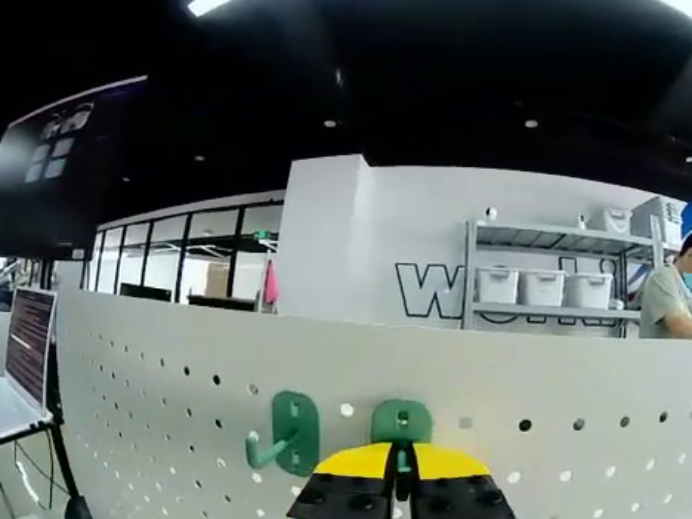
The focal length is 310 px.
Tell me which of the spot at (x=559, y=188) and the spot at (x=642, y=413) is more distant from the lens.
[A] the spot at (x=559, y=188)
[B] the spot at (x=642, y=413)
[A] the spot at (x=559, y=188)
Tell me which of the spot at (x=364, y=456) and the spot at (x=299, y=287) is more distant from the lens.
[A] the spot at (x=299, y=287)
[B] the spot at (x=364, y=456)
[A] the spot at (x=299, y=287)
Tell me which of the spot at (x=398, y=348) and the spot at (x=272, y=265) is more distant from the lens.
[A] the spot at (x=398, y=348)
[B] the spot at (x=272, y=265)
[B] the spot at (x=272, y=265)
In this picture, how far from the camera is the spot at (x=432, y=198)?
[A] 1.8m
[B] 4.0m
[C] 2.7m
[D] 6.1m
[C] 2.7m
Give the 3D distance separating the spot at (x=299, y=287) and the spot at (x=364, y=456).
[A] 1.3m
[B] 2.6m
[B] 2.6m
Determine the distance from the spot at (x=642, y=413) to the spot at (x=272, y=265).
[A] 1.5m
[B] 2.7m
[B] 2.7m
